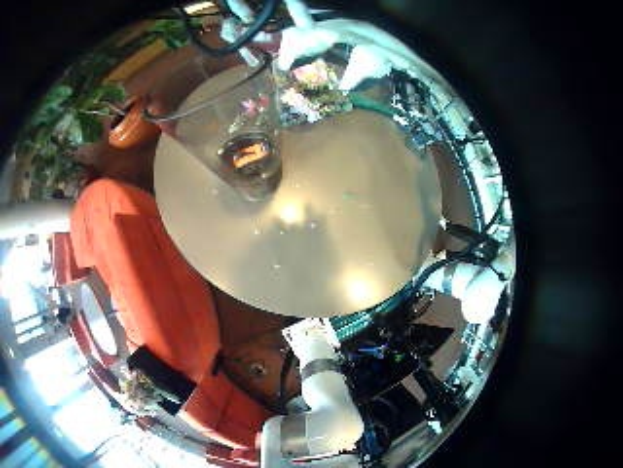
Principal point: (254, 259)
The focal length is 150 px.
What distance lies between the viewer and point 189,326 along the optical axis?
31.25 inches

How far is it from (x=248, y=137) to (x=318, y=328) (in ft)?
1.480

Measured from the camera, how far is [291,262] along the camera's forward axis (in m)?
0.311

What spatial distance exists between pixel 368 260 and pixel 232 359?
1436 millimetres

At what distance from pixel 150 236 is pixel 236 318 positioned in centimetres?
87.9

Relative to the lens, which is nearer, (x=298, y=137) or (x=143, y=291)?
(x=298, y=137)

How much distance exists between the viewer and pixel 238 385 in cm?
126.7

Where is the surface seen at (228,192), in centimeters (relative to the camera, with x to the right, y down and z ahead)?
(-5.8, -15.5, 31.5)

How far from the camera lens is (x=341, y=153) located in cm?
25.5

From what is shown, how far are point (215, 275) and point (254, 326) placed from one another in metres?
0.945

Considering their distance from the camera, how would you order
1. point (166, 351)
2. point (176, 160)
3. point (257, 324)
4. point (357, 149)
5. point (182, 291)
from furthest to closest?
point (257, 324), point (182, 291), point (166, 351), point (176, 160), point (357, 149)

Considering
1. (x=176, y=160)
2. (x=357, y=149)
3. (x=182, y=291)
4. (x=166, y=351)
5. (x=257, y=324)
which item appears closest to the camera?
(x=357, y=149)

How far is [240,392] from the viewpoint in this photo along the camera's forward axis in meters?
1.255

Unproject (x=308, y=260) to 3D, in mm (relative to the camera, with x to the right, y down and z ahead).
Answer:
(118, 2, 303)

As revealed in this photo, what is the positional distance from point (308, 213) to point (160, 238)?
0.876 meters

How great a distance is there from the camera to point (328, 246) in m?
0.292

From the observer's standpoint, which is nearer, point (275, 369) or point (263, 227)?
point (263, 227)

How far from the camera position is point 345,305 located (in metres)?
0.300

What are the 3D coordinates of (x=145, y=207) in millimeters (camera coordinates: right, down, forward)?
(-755, -360, 831)

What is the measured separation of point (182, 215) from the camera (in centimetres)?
34.2

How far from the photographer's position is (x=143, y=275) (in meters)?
0.620

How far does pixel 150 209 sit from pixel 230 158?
1.040m

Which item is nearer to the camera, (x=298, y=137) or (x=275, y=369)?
(x=298, y=137)
